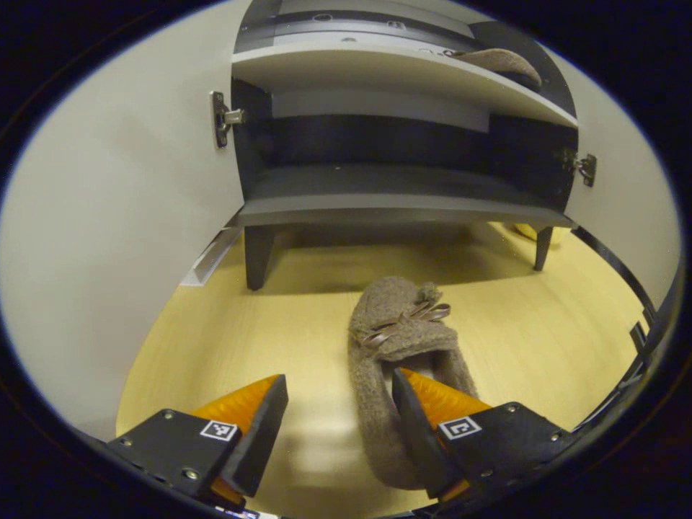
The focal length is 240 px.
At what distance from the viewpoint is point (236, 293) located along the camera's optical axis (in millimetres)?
277

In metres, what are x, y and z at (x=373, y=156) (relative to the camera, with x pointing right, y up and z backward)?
(0.053, 0.219, -0.392)

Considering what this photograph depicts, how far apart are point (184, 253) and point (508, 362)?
1.063 feet

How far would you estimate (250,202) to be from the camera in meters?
0.222

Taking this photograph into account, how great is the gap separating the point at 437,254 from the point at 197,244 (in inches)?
12.93

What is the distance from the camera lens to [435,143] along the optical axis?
383 mm

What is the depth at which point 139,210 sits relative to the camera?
0.077 metres

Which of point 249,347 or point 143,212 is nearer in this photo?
point 143,212

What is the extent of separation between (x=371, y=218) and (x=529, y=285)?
0.995 ft

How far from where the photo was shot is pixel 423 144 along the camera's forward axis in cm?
38.3

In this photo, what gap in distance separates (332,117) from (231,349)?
430 millimetres

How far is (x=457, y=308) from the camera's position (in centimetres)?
25.9

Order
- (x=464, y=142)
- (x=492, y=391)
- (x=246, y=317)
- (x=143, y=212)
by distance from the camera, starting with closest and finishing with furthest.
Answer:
(x=143, y=212), (x=492, y=391), (x=246, y=317), (x=464, y=142)

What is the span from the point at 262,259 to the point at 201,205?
0.469 feet

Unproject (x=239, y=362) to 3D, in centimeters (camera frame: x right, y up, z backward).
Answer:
(-10.8, -12.1, -19.7)

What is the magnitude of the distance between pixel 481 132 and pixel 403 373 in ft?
1.735

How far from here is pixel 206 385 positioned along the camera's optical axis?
0.552 ft

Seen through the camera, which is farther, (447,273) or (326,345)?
(447,273)

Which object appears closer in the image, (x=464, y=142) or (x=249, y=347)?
(x=249, y=347)

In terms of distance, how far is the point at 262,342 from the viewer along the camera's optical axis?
221 mm

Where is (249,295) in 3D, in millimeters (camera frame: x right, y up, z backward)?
(-124, -53, -275)

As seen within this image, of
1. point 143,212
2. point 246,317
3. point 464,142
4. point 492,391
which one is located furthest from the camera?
point 464,142

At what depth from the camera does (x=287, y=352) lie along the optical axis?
0.212 m
